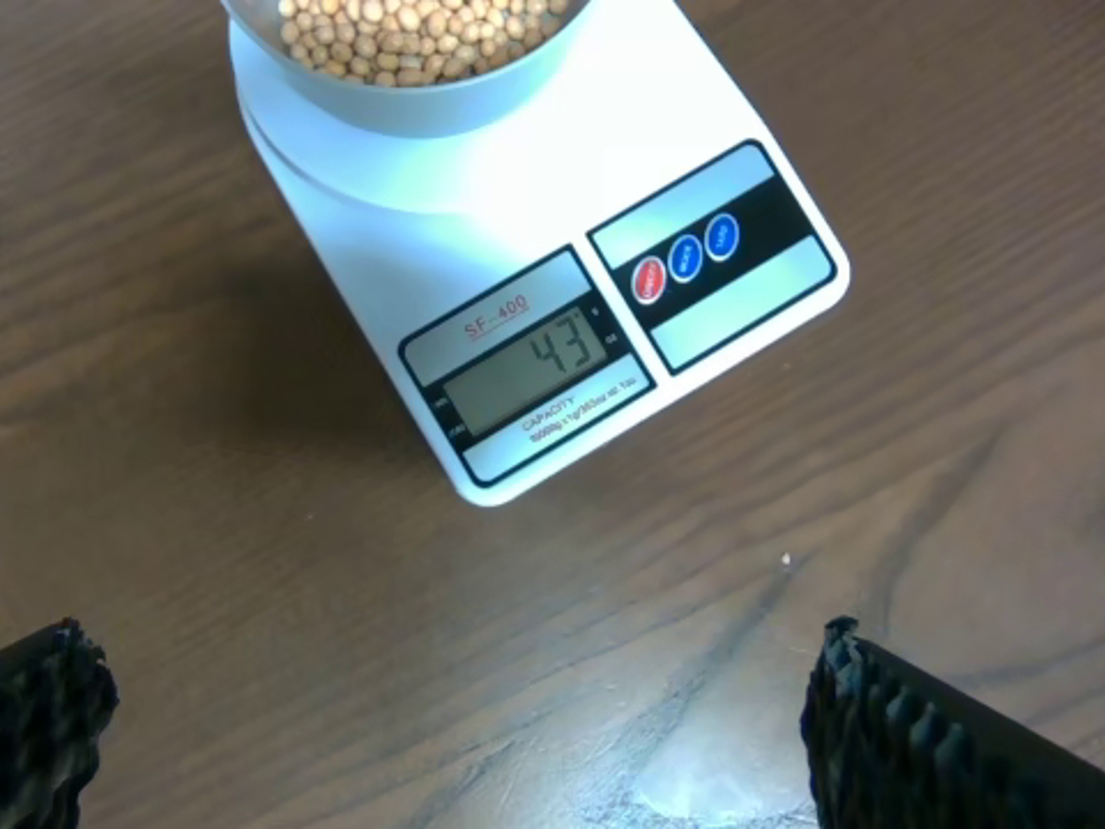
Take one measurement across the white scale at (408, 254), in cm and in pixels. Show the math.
True span ~ 15.0 cm
Edge pixels: (330, 276), (707, 49)
Span in the image = sqrt((707 - 330)**2 + (276 - 49)**2) = 440 px
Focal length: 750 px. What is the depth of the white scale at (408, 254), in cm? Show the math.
Depth = focal length * true span / span in the image = 750 * 15.0 / 440 = 25.6 cm
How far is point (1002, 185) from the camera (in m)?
0.265
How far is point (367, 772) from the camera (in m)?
0.242
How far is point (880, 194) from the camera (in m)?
0.267
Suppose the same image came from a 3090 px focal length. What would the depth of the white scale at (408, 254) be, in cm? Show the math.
Depth = focal length * true span / span in the image = 3090 * 15.0 / 440 = 105.3 cm
